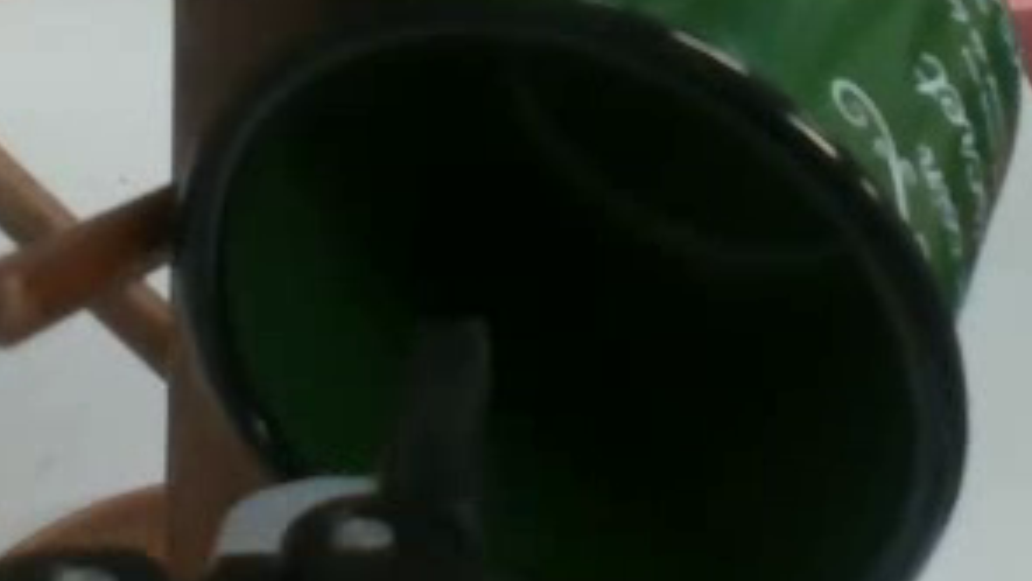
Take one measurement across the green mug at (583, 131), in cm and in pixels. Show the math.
Real size ≈ 6.9 cm
Endpoints: (347, 24), (958, 303)
Apparent size = sqrt((958 - 347)^2 + (303 - 24)^2) = 672 px
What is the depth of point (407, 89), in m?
0.292
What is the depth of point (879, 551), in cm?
23.0
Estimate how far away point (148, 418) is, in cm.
50.5
